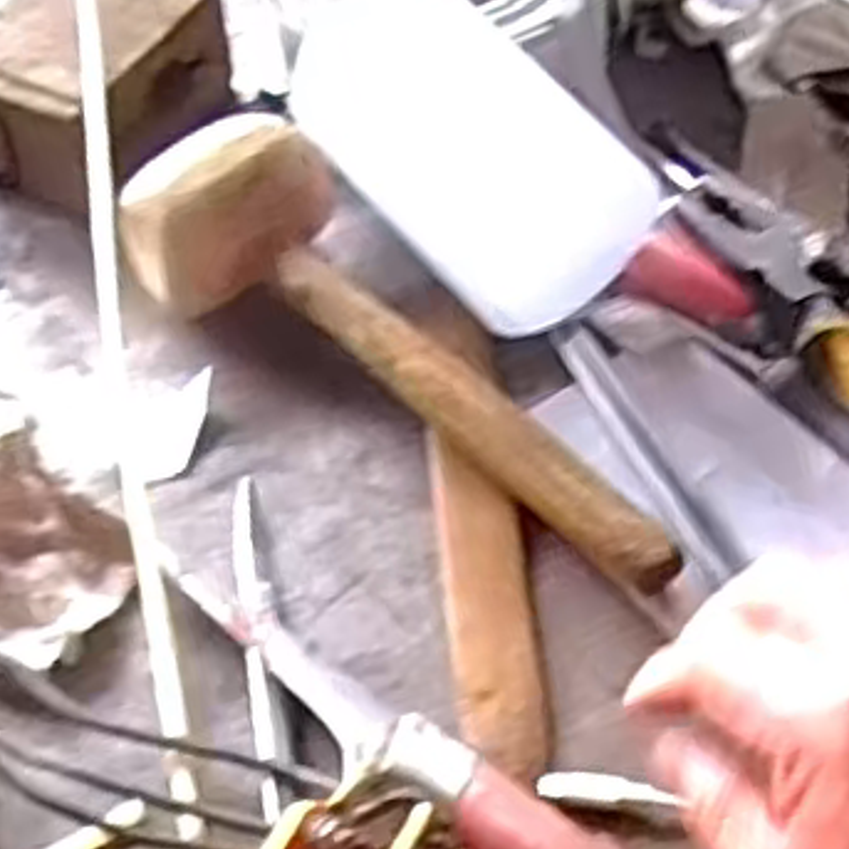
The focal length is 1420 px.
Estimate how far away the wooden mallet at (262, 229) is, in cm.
51.8
